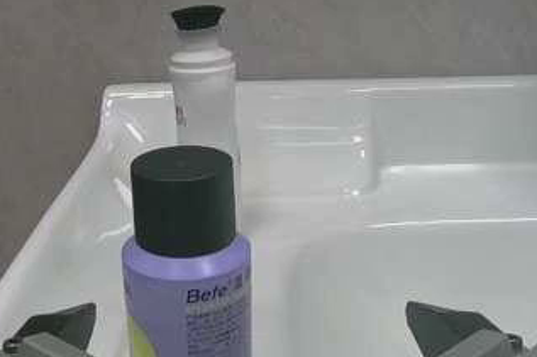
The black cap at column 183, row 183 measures 30 millimetres across.
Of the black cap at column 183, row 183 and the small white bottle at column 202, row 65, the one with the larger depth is the small white bottle.
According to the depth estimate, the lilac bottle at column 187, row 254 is 201 millimetres from the camera.
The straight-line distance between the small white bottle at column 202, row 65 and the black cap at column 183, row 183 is 203 millimetres.
